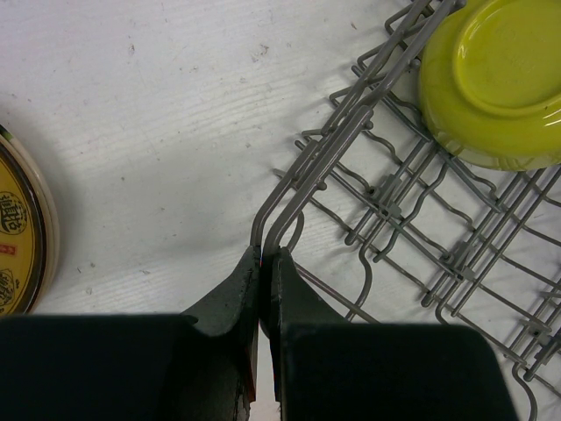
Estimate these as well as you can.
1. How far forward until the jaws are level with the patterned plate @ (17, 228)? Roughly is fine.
~1 inch.
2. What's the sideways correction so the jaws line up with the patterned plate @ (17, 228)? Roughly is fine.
Left by 5 inches.
